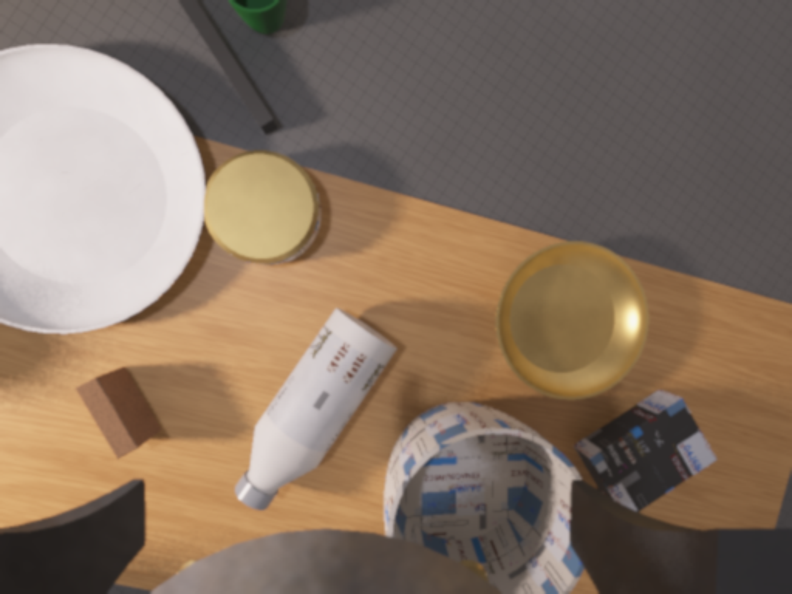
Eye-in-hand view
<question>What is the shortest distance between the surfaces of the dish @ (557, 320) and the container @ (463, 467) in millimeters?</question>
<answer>around 29mm</answer>
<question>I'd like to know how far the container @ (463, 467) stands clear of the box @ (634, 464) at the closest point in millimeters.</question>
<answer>around 37mm</answer>
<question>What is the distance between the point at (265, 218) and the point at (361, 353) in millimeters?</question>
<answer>around 123mm</answer>
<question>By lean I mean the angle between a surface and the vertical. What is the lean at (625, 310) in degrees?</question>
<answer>around 46 deg</answer>
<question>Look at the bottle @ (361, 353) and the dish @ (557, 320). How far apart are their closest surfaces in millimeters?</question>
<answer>around 81mm</answer>
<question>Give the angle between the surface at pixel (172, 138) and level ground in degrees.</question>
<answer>around 27 deg</answer>
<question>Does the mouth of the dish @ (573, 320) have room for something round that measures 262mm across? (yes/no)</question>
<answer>no</answer>
